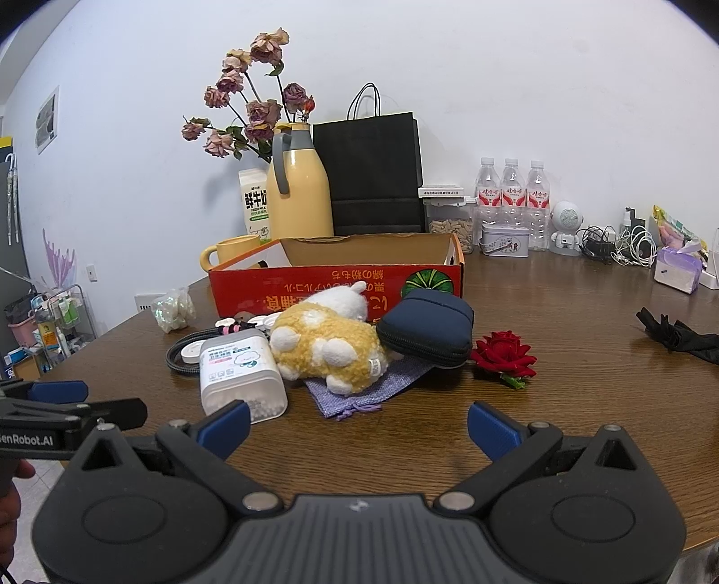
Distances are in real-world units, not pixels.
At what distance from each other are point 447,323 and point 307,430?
13.2cm

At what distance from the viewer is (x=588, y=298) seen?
42.5cm

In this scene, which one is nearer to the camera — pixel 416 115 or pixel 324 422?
pixel 324 422

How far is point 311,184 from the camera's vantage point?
63.2 cm

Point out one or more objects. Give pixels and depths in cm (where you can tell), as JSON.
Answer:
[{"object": "red cardboard box", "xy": [336, 280]}, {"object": "yellow plush toy", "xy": [330, 344], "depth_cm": 23.7}]

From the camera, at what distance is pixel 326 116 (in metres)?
0.77

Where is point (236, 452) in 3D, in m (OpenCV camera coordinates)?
(-0.086, 0.090, 0.212)

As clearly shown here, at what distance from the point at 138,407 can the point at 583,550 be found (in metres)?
0.21

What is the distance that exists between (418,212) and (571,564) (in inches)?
29.12

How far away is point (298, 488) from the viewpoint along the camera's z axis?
7.18 inches

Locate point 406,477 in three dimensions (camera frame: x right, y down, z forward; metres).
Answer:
(0.028, 0.092, 0.186)

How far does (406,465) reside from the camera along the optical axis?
0.20 meters

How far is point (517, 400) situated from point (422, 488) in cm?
11.5

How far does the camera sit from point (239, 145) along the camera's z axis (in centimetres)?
70.6

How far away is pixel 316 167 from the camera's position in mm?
639

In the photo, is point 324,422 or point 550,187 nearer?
point 324,422

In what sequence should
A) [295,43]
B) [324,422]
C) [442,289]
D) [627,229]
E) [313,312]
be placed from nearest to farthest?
1. [324,422]
2. [313,312]
3. [442,289]
4. [627,229]
5. [295,43]

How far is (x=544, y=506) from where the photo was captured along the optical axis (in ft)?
0.16
